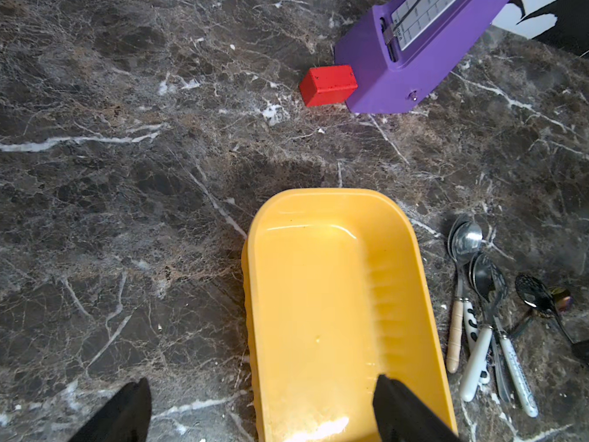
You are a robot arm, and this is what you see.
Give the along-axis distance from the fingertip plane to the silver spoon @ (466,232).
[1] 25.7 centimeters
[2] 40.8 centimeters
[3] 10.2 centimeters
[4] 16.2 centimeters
[1]
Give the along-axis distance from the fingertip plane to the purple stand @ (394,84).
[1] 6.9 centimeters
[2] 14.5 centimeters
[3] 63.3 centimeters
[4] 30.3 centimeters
[4]
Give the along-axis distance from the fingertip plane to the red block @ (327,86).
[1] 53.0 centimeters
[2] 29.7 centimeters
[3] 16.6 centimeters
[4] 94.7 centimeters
[2]
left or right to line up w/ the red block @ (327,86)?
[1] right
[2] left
[1]
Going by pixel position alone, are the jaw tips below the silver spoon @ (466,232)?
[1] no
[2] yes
[2]
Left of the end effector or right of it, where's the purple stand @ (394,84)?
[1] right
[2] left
[1]
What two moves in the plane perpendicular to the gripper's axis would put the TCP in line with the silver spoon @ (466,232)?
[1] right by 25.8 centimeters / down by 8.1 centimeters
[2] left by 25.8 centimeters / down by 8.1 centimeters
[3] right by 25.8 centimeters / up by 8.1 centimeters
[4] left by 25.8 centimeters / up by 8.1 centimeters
[1]
